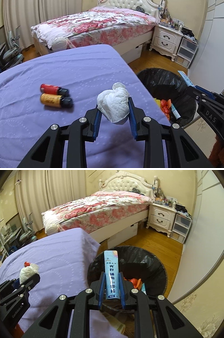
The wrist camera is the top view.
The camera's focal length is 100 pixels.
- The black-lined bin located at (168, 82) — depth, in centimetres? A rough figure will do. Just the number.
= 38
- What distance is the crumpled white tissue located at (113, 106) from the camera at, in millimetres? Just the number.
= 89
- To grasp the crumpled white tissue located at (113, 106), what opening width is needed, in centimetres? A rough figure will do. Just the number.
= 3
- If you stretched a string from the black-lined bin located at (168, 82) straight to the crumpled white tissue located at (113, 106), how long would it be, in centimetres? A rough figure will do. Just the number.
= 38
